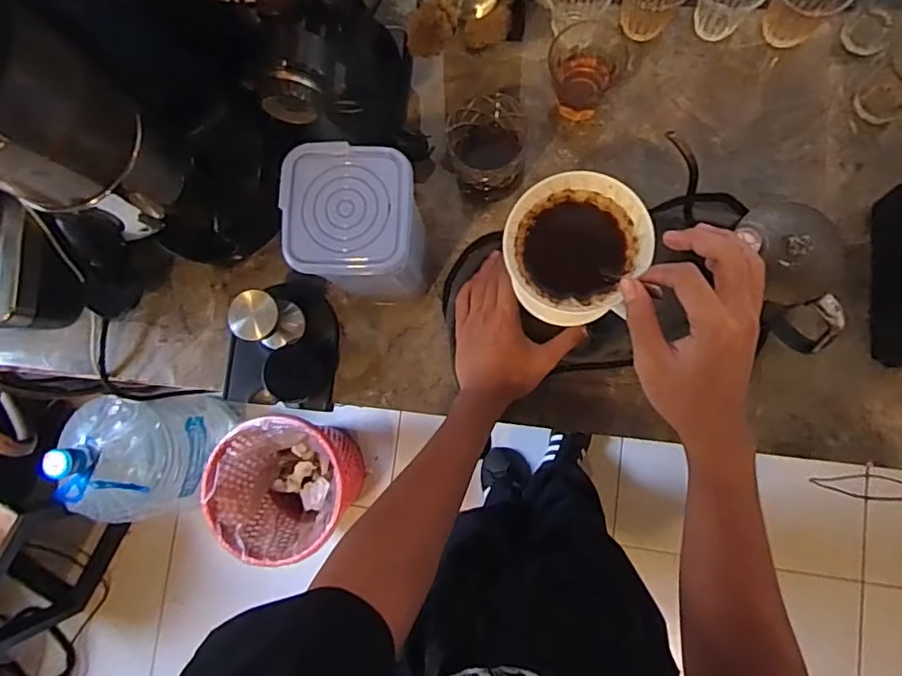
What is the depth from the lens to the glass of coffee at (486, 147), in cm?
59.9
